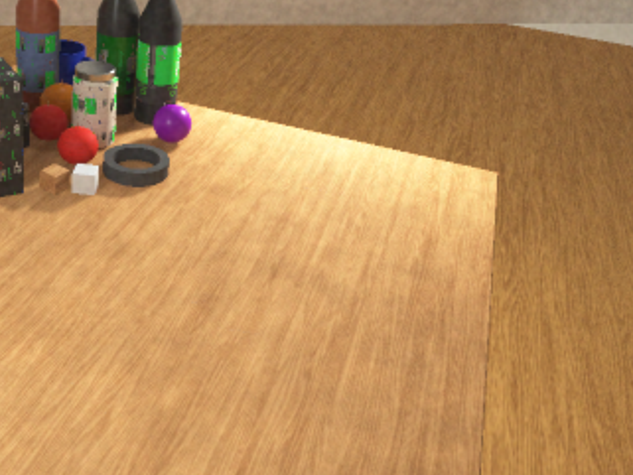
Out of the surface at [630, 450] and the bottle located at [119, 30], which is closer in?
The bottle located at [119, 30].
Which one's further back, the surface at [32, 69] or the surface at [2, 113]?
The surface at [32, 69].
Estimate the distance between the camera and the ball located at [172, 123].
1.32 metres.
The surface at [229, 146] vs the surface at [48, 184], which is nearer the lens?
The surface at [48, 184].
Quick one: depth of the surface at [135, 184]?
1.21 metres.
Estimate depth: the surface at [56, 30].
1.33 metres.
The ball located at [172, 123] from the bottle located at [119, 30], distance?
0.20 metres.
